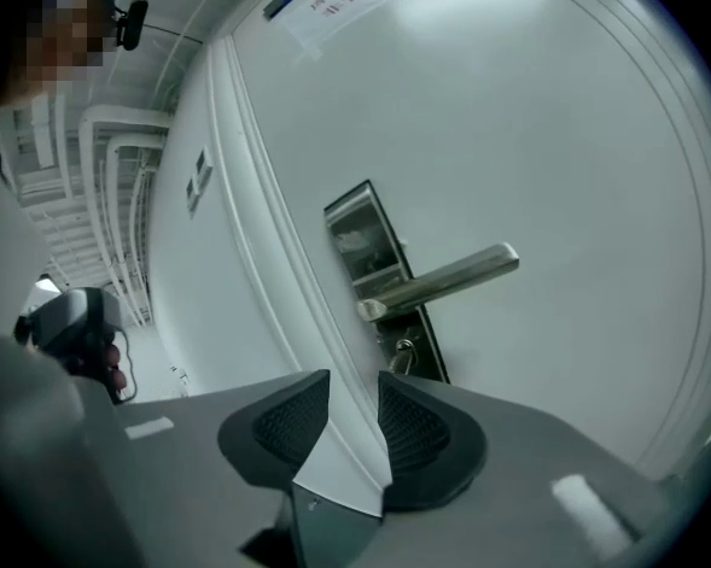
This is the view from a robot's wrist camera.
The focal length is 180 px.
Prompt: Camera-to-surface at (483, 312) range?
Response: The range from the camera to the surface at (483, 312) is 0.168 m.

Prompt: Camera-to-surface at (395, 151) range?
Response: The range from the camera to the surface at (395, 151) is 0.171 m.

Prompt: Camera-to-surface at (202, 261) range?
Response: The range from the camera to the surface at (202, 261) is 0.454 m.

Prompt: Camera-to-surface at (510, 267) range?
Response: The range from the camera to the surface at (510, 267) is 0.096 m.

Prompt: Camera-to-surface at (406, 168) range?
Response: The range from the camera to the surface at (406, 168) is 0.171 m.

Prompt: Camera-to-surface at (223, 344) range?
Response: The range from the camera to the surface at (223, 344) is 0.510 m.

